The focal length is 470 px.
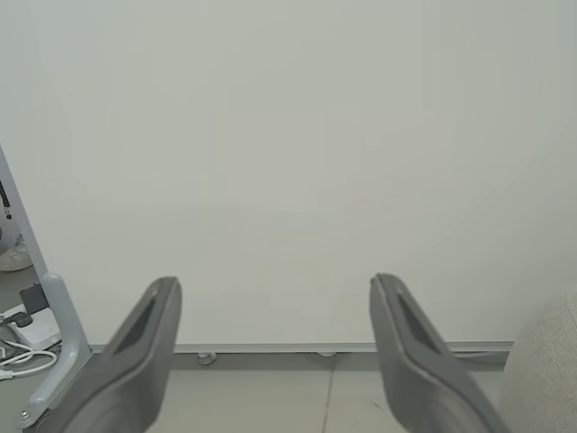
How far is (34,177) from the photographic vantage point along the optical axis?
0.73 m

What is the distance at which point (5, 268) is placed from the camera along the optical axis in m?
1.45

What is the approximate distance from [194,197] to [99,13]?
288 millimetres

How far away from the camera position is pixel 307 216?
0.71m

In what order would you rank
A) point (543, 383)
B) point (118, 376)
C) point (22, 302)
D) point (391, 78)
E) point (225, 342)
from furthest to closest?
point (22, 302) → point (225, 342) → point (391, 78) → point (543, 383) → point (118, 376)

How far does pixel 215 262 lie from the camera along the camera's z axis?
765 millimetres

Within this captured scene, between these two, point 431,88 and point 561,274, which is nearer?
point 431,88

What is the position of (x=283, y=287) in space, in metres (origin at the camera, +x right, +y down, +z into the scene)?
(-0.011, 0.116, 0.771)

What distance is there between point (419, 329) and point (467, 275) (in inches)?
26.75

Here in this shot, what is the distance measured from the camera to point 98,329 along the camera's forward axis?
2.807 feet

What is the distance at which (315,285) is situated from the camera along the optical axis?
76.2 centimetres

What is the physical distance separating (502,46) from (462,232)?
259 mm

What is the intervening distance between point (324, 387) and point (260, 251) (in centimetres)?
26.6

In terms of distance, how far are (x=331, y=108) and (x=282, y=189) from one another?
140 millimetres

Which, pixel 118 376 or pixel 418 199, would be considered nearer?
pixel 118 376

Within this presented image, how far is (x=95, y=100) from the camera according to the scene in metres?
0.67

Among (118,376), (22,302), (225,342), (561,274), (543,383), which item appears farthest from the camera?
(22,302)

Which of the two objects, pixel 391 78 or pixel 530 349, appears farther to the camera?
pixel 391 78

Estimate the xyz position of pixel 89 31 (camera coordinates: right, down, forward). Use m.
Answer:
(-0.274, -0.253, 0.623)

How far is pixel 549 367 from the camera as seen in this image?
0.39 m

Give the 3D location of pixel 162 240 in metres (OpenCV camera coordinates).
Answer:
(-0.208, 0.040, 0.758)

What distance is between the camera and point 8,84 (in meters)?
0.67

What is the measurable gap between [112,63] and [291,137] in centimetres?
27.2
